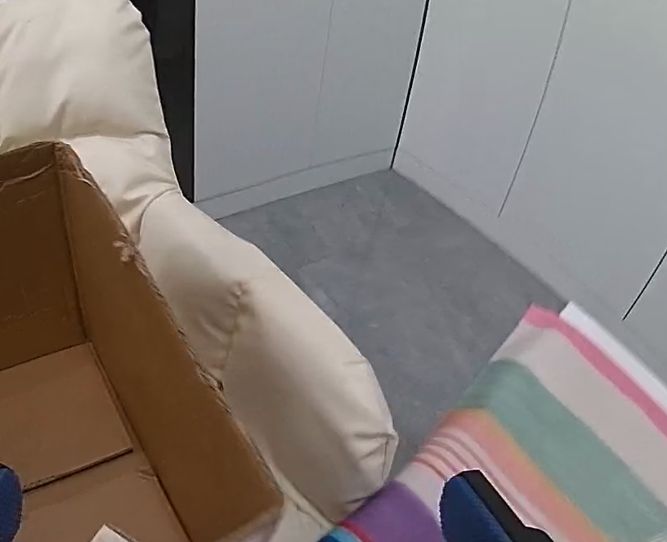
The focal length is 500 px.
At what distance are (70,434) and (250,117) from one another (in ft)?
3.19

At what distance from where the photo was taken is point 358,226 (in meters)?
1.40

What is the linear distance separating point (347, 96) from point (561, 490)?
120.8cm

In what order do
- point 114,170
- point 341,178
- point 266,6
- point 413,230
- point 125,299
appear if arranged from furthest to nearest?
point 341,178 → point 413,230 → point 266,6 → point 114,170 → point 125,299

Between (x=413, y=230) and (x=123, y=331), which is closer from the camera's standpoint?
(x=123, y=331)

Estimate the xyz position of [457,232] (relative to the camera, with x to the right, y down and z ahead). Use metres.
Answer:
(0.373, -0.118, 1.476)

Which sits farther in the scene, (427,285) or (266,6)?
(427,285)

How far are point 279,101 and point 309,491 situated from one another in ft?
3.43

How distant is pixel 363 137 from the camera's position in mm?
1517

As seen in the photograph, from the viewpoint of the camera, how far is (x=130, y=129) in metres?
0.46

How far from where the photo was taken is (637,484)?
0.39 meters

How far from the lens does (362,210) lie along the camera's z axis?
1.47 m

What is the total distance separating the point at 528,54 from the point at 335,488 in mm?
1221

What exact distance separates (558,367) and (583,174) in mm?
889

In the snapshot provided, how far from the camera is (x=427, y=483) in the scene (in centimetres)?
35.3

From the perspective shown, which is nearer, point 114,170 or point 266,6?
point 114,170

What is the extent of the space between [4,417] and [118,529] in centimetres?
14.9

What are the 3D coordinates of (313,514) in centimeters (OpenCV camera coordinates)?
(-1.0, 19.1, 36.4)

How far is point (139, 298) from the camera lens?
0.24 m

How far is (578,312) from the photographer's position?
55.8 cm

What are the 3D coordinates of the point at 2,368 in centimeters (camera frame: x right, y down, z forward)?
(-30.1, 8.5, 38.2)

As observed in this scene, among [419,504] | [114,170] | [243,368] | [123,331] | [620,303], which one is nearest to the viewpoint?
[123,331]

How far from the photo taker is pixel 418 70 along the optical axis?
1.47 meters
